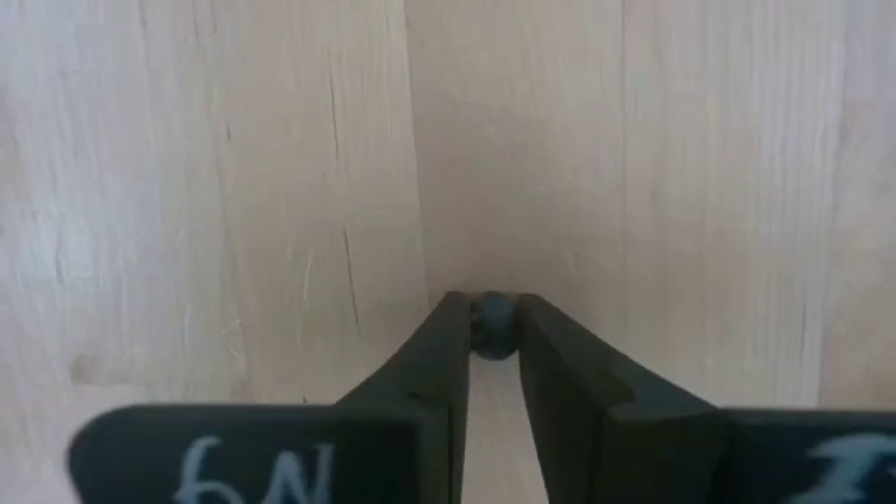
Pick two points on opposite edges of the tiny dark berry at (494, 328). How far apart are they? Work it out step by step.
Actual span ≈ 1.4 cm
Endpoints: (494, 291), (494, 359)
Span in pixels = 359 − 291 = 68 px
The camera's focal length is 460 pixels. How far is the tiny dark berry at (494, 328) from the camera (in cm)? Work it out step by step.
Distance from the camera = focal length × actual span / span in pixels = 460 × 1.4 / 68 = 9.5 cm
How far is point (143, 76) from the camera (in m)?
0.089
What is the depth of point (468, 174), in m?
0.090
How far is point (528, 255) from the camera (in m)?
0.093
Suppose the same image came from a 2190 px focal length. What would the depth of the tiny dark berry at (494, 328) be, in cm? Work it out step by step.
Distance from the camera = focal length × actual span / span in pixels = 2190 × 1.4 / 68 = 45.1 cm
